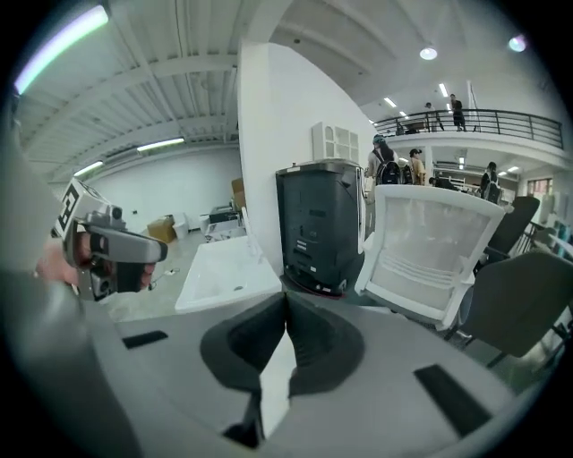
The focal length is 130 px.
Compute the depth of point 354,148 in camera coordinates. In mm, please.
~2191 millimeters
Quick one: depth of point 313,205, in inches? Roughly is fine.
~35 inches
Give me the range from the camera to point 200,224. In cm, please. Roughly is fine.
~381 centimeters
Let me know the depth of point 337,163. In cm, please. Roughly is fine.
~75 centimeters
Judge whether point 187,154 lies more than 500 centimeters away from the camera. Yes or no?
no
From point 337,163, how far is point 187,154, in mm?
~4510 millimeters
